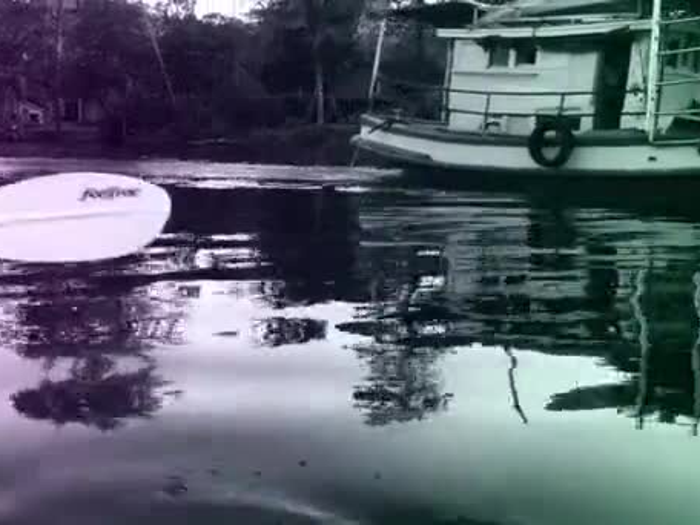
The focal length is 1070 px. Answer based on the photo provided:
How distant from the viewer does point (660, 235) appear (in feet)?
35.4

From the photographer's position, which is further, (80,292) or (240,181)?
(240,181)

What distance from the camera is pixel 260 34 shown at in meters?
42.1

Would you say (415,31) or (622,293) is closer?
(622,293)

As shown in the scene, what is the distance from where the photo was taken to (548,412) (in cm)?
416

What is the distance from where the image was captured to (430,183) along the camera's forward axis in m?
16.8

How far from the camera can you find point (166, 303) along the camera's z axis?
642 centimetres

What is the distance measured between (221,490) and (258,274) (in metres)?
4.67

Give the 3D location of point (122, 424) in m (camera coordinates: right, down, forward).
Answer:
(-0.83, 0.59, 3.85)

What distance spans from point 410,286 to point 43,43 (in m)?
38.8

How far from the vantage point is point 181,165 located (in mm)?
22694

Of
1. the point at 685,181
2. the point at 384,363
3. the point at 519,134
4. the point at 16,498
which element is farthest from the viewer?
the point at 519,134

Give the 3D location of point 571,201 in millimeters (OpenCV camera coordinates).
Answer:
(3035, -831, 14718)

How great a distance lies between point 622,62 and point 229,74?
2602 cm

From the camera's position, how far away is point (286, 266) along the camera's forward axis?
27.1 ft

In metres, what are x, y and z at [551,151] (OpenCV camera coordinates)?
(2.80, -1.54, 14.89)

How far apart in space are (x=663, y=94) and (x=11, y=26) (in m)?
35.9

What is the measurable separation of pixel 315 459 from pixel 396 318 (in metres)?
2.63

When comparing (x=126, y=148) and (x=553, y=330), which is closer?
(x=553, y=330)

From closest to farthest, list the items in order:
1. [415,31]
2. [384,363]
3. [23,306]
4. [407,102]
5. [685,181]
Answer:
[384,363]
[23,306]
[685,181]
[407,102]
[415,31]

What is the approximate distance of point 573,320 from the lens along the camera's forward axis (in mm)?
6020

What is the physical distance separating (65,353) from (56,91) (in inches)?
1520

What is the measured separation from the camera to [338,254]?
914 centimetres
